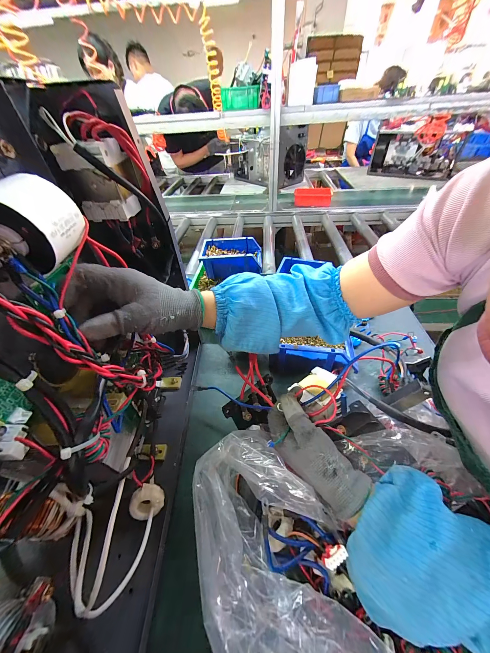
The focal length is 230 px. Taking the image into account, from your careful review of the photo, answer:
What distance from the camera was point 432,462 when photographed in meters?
0.276

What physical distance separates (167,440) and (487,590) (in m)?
0.378

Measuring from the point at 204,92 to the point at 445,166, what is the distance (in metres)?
1.553

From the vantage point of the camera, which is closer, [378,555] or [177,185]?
[378,555]

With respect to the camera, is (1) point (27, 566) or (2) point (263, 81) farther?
(2) point (263, 81)

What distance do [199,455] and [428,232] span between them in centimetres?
41.9

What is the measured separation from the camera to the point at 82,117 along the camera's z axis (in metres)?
0.234

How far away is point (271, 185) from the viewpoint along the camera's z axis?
3.763ft

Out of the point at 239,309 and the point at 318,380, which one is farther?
the point at 318,380

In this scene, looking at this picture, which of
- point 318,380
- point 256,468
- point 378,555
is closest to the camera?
point 378,555

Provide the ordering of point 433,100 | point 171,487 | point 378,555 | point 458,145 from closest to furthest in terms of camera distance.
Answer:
point 378,555
point 171,487
point 433,100
point 458,145

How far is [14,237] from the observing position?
171 mm

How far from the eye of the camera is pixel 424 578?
0.187 m

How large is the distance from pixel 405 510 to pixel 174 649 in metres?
0.279

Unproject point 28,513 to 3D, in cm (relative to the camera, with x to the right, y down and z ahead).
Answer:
(-16.3, 14.0, 17.1)

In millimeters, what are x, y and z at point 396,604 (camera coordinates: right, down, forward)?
(127, 234, 191)

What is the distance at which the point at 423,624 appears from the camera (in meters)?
0.183

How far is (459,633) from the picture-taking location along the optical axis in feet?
0.569

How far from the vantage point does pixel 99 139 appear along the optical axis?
0.818ft

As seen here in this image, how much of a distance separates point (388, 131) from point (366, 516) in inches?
85.22

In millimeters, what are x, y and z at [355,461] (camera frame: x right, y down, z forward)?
(143, 174, 293)

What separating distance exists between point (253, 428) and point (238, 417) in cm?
2.8

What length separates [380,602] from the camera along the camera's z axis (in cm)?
19.8
